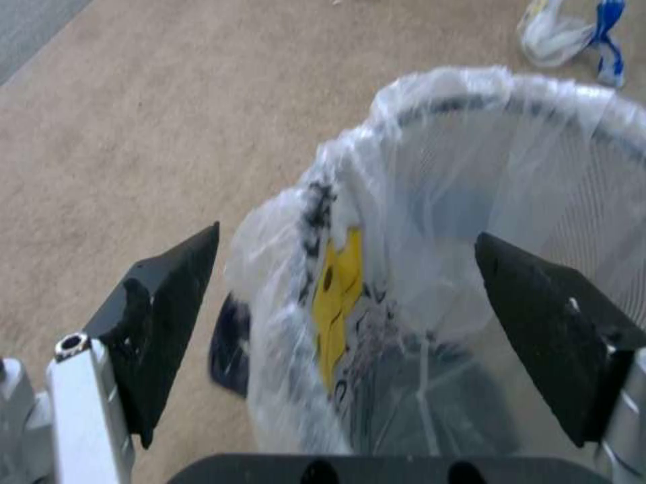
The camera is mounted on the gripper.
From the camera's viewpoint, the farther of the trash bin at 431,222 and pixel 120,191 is pixel 120,191.
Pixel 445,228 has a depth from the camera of 28 cm.
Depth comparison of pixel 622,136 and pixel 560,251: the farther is pixel 560,251.
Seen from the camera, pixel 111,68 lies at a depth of 76 cm.
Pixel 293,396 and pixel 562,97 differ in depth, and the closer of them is pixel 293,396.
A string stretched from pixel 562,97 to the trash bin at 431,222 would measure 11 cm.
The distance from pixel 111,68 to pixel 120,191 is 33 cm.
